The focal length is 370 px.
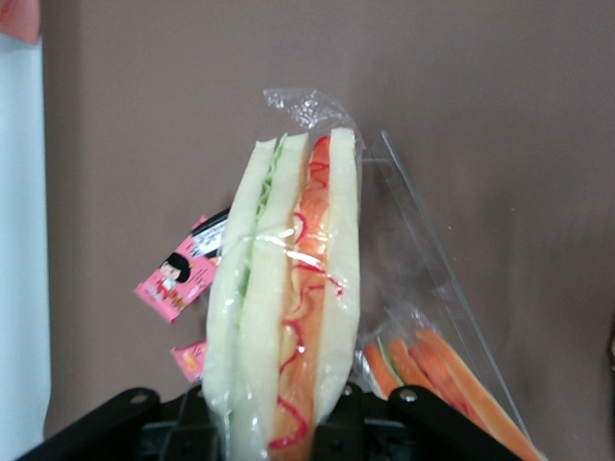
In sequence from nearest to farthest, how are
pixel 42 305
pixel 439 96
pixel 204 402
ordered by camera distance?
pixel 204 402
pixel 439 96
pixel 42 305

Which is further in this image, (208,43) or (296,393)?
(208,43)

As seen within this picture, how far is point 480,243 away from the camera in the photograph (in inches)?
15.20

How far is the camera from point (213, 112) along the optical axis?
0.40 meters

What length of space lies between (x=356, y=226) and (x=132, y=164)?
0.38 metres

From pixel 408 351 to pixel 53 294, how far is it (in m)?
0.46

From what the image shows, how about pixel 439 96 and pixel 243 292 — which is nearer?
pixel 243 292

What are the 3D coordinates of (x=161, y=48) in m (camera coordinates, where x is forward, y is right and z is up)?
(0.401, -0.163, 0.199)

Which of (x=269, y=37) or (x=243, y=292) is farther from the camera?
(x=269, y=37)

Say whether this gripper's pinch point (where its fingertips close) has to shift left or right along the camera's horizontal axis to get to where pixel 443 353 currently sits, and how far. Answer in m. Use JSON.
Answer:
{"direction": "right", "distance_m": 0.091}

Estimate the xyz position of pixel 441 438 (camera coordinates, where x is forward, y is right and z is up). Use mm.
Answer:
(88, 31, -50)

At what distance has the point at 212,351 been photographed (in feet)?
0.37

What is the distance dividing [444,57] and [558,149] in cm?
14.5

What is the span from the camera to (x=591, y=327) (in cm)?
38.3

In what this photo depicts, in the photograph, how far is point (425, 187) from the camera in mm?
385

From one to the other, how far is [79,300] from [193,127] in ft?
0.88

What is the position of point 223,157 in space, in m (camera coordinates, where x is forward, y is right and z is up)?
(0.410, -0.098, 0.081)

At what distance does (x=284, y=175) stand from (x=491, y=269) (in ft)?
1.05

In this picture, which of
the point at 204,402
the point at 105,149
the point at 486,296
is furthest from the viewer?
the point at 105,149

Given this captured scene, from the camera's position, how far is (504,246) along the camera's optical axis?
1.257 ft

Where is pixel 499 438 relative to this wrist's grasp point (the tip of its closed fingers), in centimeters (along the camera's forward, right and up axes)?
(2.2, 10.0, -4.7)

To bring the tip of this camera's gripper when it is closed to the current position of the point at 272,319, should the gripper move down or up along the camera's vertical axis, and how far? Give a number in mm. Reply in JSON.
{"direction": "up", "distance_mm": 26}

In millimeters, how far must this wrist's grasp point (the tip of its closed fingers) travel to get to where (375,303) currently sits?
269

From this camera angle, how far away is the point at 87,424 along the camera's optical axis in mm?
94

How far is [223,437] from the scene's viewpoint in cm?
9.9

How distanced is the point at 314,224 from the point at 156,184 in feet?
1.14

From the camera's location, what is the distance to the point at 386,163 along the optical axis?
0.39m
